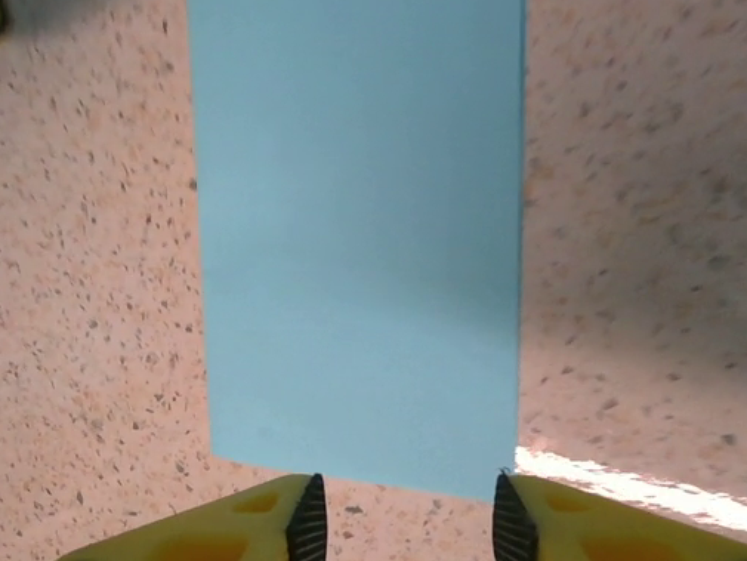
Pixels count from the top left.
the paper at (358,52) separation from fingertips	11.4 cm
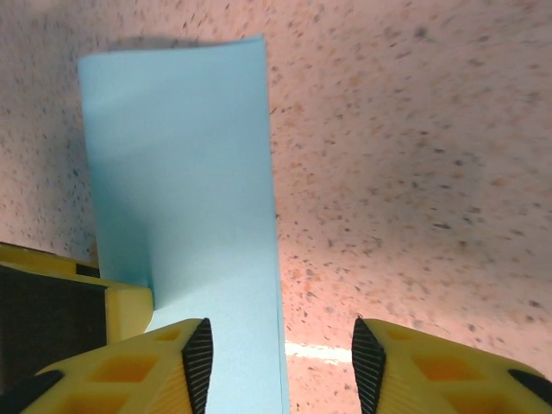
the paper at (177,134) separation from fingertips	11.2 cm
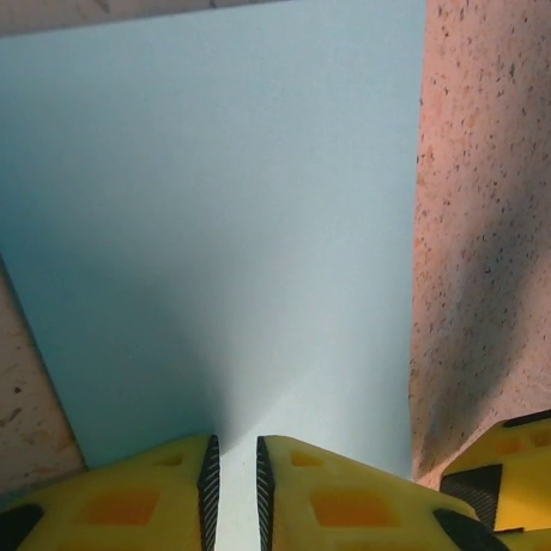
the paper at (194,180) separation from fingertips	5.5 cm
